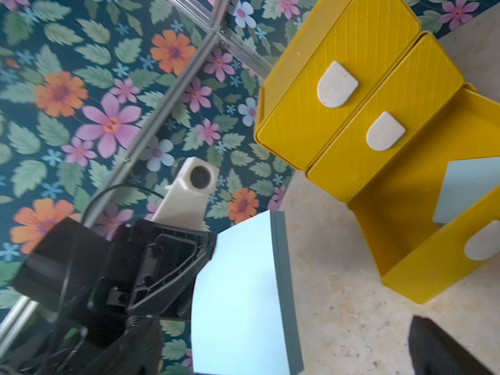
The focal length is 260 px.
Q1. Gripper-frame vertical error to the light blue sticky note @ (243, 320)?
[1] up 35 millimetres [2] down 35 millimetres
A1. [2]

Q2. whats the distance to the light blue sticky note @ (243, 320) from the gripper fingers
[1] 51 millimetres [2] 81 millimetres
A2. [1]

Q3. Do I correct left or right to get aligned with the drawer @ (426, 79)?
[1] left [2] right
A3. [2]

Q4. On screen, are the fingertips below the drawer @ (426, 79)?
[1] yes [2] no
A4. [1]

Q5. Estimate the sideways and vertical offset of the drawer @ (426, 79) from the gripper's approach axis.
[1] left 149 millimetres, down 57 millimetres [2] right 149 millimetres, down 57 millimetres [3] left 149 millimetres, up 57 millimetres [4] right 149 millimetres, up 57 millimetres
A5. [4]

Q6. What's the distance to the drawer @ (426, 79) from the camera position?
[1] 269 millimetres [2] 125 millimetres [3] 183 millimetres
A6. [1]

